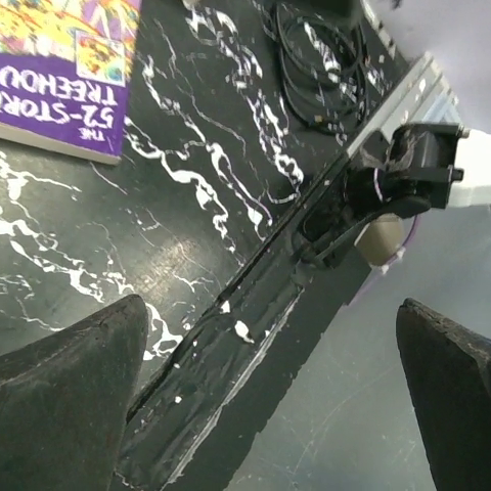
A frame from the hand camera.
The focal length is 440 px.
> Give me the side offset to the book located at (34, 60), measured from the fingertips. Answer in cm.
18.6 cm to the left
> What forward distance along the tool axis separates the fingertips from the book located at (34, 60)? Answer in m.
0.246 m
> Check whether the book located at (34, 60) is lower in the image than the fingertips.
no
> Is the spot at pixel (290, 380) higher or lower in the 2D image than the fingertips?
lower
